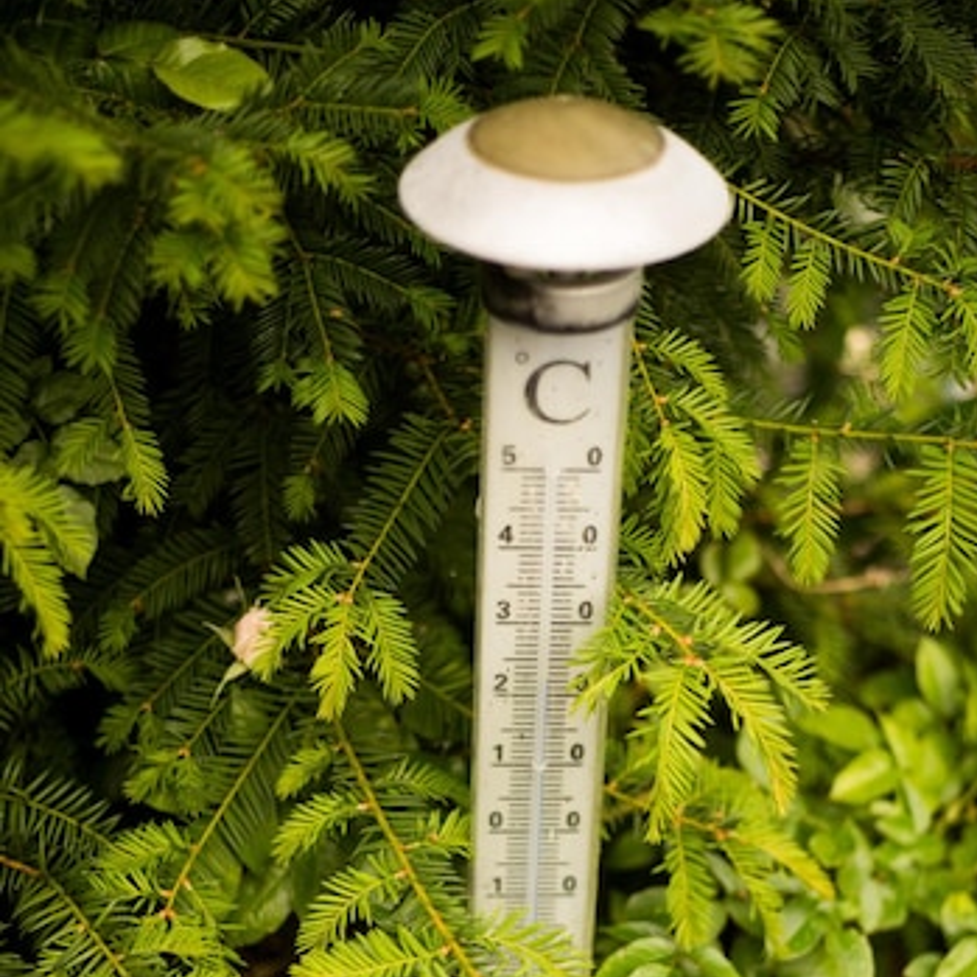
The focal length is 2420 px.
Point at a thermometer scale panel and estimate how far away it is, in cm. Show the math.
Pixel: (541, 617)
Edge pixels: (530, 919), (558, 337)
Size in pixels = √((558 − 530)² + (919 − 337)²) = 583 px
True size ≈ 25.0 cm
Distance = focal length × true size ÷ size in pixels = 2420 × 25.0 ÷ 583 = 103.8 cm
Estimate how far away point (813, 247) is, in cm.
108.9
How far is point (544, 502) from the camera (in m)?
1.014
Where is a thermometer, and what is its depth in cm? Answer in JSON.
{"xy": [552, 466], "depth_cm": 100.4}
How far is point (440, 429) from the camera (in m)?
1.140
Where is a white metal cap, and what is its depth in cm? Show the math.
Pixel: (564, 188)
Edge pixels: (401, 180), (729, 197)
Size in pixels = √((729 − 401)² + (197 − 180)²) = 328 px
True size ≈ 12.2 cm
Distance = focal length × true size ÷ size in pixels = 2420 × 12.2 ÷ 328 = 90.0 cm
